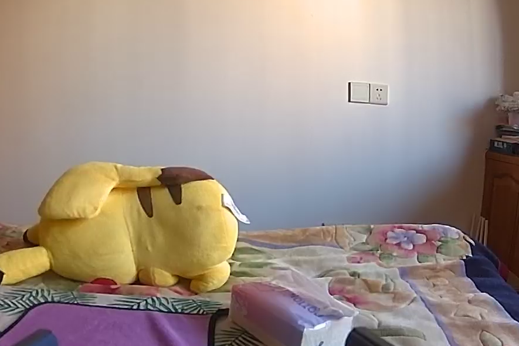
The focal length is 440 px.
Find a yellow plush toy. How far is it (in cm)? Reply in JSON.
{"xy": [154, 225], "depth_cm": 77.2}
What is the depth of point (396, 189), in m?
1.69
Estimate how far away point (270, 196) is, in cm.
176.6
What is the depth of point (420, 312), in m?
0.65
